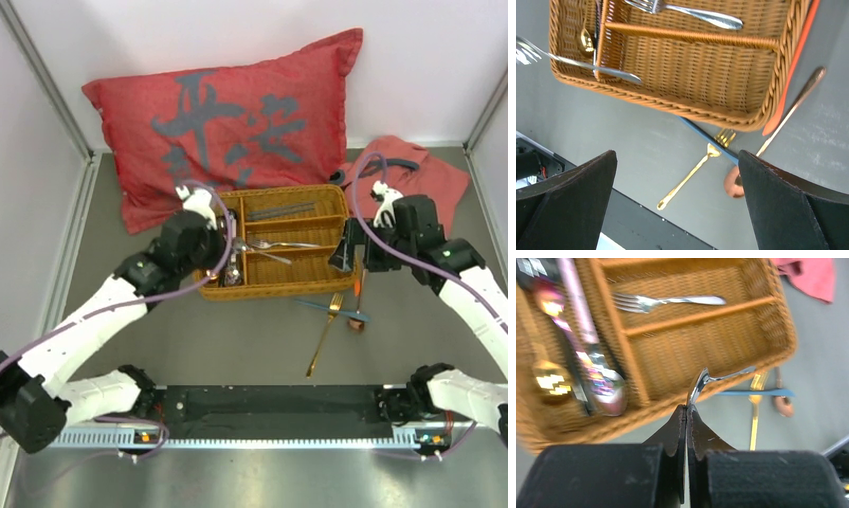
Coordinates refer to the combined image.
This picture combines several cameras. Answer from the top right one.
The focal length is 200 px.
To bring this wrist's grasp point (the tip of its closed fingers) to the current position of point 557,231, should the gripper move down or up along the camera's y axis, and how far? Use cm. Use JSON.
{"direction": "down", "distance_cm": 1.9}

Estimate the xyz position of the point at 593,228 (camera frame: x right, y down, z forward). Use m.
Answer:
(-0.048, 0.055, 0.109)

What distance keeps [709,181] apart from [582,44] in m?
0.35

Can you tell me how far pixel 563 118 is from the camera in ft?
1.56

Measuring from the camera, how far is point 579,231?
9.3cm

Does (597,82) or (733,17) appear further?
(597,82)

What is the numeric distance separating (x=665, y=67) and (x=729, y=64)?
0.11 metres

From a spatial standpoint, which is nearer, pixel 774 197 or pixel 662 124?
pixel 774 197

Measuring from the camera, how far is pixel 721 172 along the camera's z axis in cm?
32.3

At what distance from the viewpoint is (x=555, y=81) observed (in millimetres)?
470

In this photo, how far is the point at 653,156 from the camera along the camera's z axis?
37.7cm

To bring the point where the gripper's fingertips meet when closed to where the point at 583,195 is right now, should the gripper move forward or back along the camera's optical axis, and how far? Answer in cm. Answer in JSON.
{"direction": "back", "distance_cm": 5.2}

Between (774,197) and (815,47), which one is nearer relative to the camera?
(774,197)

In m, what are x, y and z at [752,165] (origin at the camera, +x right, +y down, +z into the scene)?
(0.042, 0.023, 0.122)

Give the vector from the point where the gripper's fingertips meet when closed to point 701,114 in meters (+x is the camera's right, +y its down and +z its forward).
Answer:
(0.028, -0.037, 0.116)

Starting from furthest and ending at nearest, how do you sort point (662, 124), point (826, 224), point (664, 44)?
point (662, 124) → point (664, 44) → point (826, 224)

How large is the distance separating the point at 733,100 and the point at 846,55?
139mm

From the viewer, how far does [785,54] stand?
0.21 meters

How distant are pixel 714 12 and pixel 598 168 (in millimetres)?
270

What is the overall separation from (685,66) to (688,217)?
0.847 feet

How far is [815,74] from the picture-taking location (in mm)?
252

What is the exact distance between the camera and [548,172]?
51.5 cm

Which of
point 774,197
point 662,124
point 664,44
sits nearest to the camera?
point 774,197

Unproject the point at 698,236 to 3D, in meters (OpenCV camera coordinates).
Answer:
(0.027, 0.194, 0.357)

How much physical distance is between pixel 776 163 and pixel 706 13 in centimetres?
23.6

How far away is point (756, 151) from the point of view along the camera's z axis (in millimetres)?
296

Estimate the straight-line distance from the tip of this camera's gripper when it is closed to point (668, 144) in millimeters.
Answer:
212
